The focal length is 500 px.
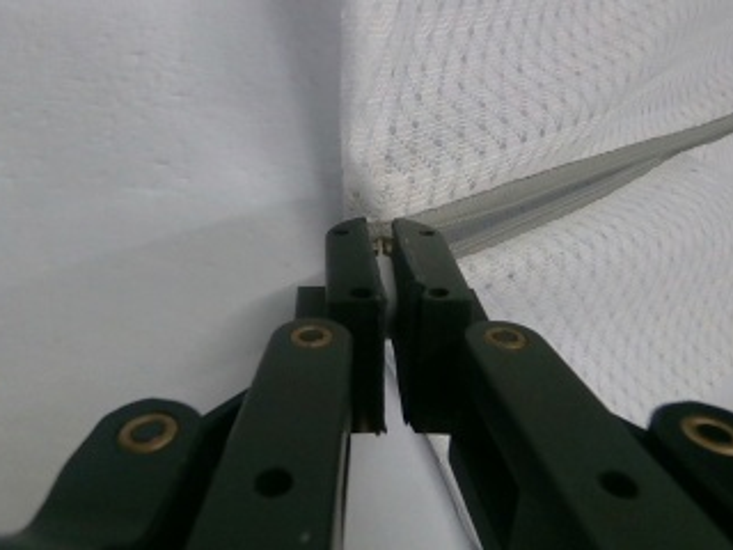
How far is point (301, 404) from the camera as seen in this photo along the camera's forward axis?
6.2cm

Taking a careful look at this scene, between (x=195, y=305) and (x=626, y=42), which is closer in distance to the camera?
(x=195, y=305)

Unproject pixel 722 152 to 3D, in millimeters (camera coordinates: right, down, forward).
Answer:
(163, -56, 234)

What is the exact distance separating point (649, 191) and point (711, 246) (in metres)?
0.04

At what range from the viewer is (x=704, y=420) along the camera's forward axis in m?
0.06

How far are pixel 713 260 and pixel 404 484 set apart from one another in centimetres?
16.5

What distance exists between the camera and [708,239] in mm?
208

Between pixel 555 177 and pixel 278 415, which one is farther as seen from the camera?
pixel 555 177

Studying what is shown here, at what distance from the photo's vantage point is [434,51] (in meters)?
0.15

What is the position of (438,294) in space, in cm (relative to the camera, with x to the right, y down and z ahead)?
(1.2, 0.3, 8.4)

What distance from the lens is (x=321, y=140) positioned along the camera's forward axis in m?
0.12

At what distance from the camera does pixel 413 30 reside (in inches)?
5.55

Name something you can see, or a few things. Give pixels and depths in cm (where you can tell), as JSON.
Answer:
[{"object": "zipper", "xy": [571, 184], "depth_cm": 17.2}, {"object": "mesh", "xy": [571, 81]}]

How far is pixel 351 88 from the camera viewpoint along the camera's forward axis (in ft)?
0.41

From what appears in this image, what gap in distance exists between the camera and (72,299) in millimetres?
92

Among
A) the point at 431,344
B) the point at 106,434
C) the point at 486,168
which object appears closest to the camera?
the point at 106,434

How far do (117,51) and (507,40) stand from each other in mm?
119

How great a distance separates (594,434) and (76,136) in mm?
105
